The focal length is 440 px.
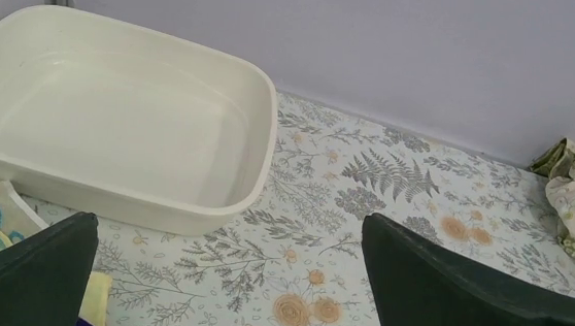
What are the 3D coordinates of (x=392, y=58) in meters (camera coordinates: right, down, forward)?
(0.156, -0.158, 0.694)

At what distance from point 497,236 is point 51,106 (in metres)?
0.63

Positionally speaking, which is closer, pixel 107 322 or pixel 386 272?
pixel 386 272

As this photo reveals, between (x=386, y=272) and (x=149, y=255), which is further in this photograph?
(x=149, y=255)

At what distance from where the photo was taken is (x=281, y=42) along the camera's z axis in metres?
0.69

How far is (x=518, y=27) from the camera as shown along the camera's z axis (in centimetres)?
65.0

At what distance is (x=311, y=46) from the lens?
0.69 m

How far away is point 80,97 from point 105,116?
0.05m

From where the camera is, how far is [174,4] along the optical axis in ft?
2.13

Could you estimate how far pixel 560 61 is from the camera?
0.69m

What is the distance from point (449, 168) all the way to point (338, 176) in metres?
0.21

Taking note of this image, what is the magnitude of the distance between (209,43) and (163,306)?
42.6 cm

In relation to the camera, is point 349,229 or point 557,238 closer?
point 349,229

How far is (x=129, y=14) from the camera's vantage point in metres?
0.67

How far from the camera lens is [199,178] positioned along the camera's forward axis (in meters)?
0.54

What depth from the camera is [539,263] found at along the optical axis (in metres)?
0.64

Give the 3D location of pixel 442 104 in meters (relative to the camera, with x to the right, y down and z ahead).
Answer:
(0.248, -0.094, 0.750)

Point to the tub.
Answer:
[251, 154]
